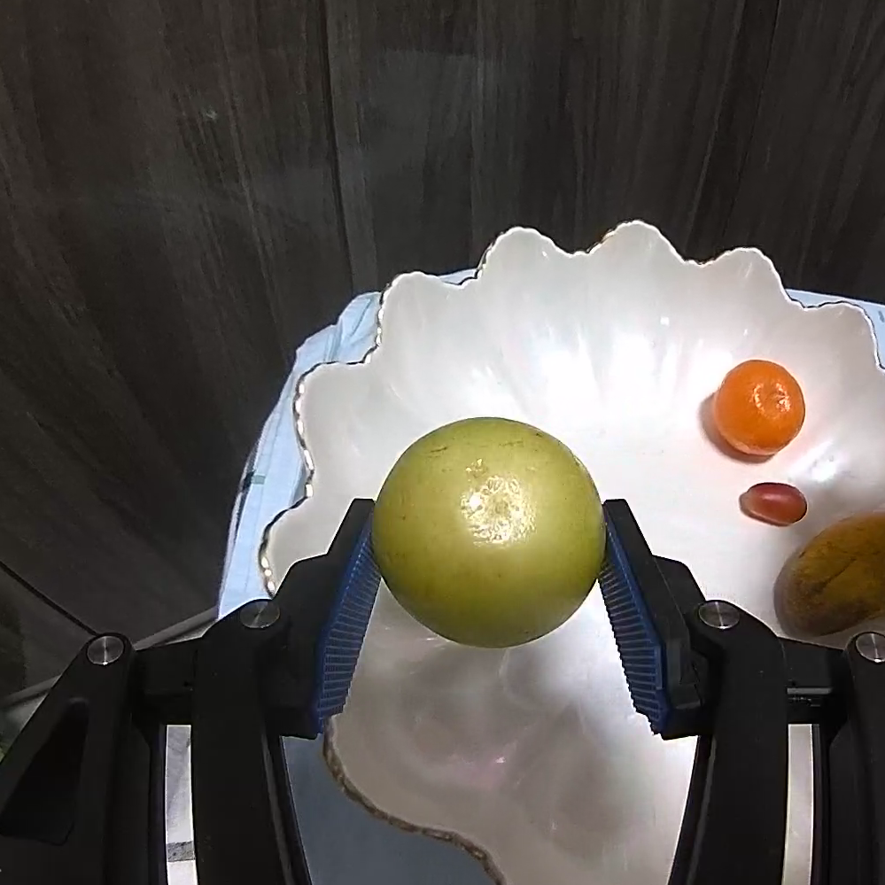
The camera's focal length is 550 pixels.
The large green round fruit near (488, 531) measures 1.7 inches across.
Of the small red grape-like fruit near (772, 504) and the yellow-brown mango near (855, 571), the lower depth value goes to the yellow-brown mango.
Of the two, the tangerine near (758, 407) and the white scalloped bowl near (583, 311), the farther is the white scalloped bowl.
